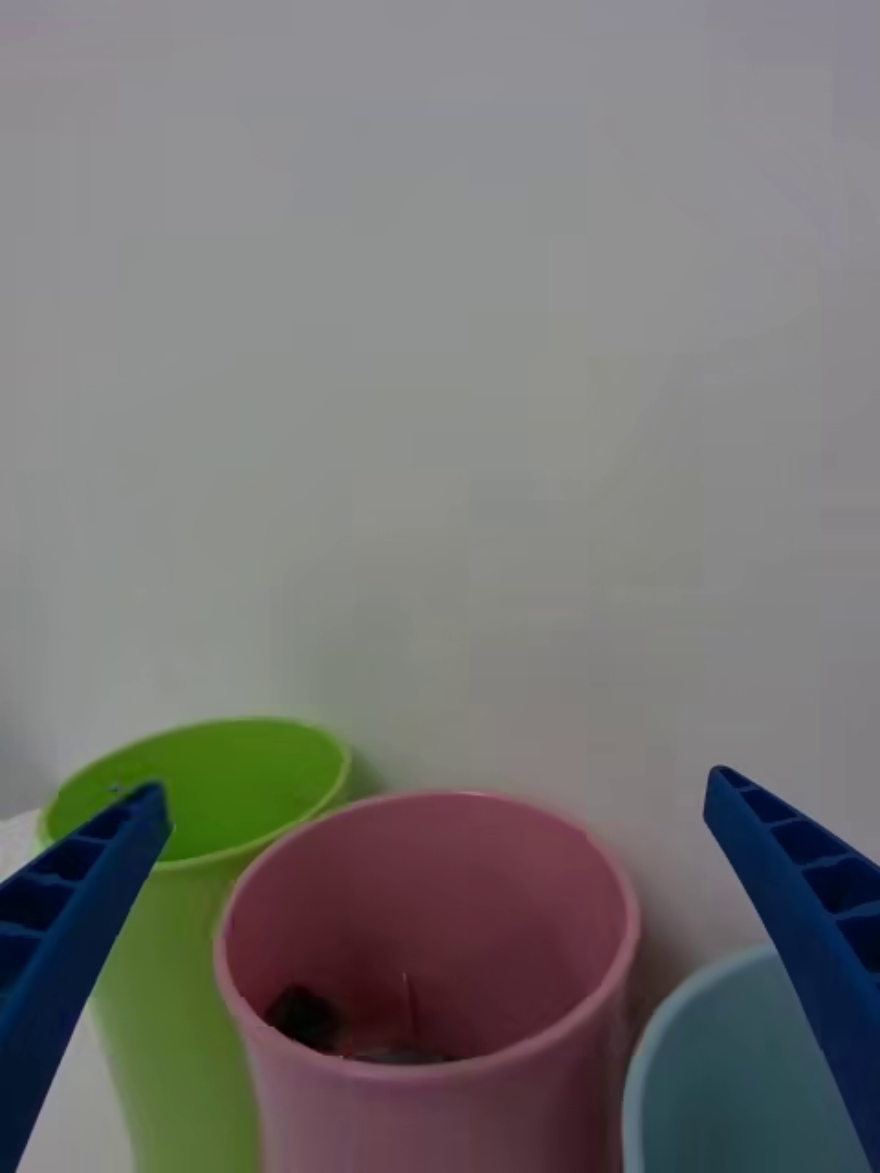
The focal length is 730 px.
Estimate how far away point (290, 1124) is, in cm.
24.3
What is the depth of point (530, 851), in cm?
34.1
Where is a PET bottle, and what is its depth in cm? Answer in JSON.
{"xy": [303, 1014], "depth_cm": 34.2}
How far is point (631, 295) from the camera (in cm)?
28.0
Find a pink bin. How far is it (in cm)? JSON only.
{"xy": [431, 990], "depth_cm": 37.9}
